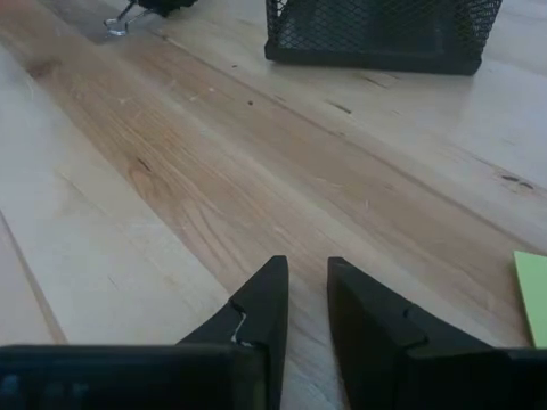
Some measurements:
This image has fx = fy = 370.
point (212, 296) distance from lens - 11.4 cm
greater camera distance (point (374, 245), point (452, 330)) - Point (374, 245)
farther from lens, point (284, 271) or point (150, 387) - Point (284, 271)
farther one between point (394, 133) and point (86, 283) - Point (394, 133)
